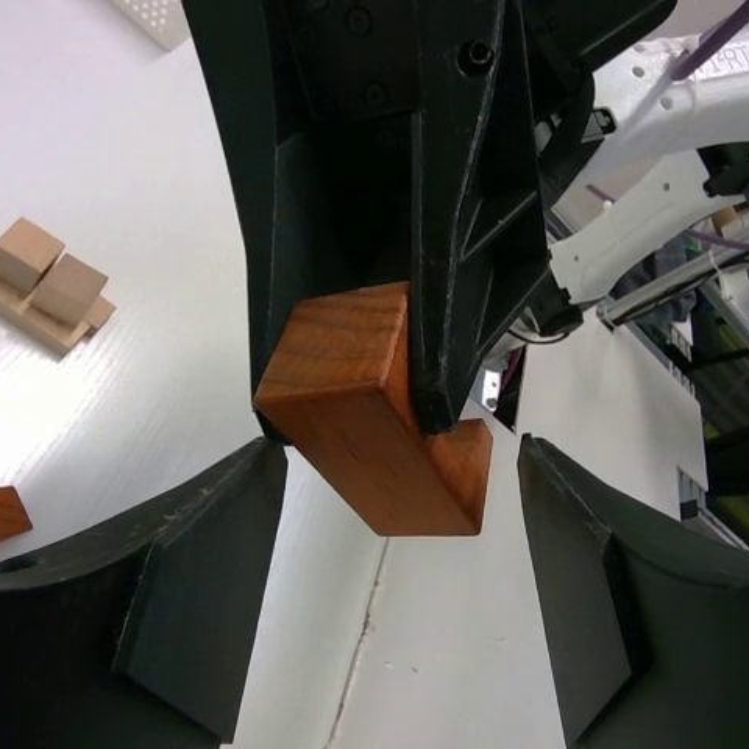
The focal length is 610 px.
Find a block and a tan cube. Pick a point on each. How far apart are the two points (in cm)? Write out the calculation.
Block: at (334, 394), depth: about 11.5 cm
Tan cube: at (25, 250), depth: about 38.1 cm
Offset in the image plane: about 24.9 cm
Depth offset = 38.1 - 11.5 = 26.6 cm
Straight-line distance = sqrt(offset in the image plane^2 + depth offset^2) = sqrt(24.9^2 + 26.6^2) = 36.4 cm
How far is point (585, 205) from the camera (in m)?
1.00
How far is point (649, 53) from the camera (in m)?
0.32
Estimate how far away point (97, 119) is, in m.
0.51
